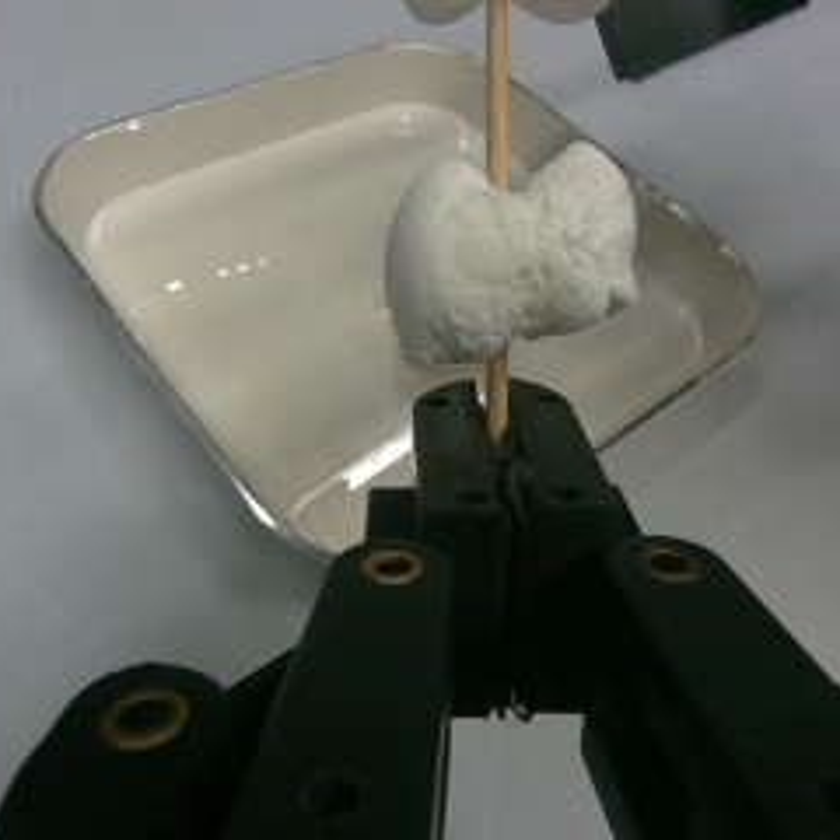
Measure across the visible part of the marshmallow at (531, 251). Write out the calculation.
True size ≈ 3.2 cm
Endpoints: (387, 271), (636, 237)
Apparent size = √((636 - 387)² + (271 - 237)²) = 251 px
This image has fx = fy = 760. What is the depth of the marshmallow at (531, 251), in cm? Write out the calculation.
Distance from the camera = focal length × true size / apparent size = 760 × 3.2 / 251 = 9.7 cm
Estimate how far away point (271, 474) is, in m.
0.168
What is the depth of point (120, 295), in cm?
19.0
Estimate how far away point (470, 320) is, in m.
0.093
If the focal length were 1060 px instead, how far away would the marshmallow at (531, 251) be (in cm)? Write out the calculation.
Distance from the camera = focal length × true size / apparent size = 1060 × 3.2 / 251 = 13.5 cm
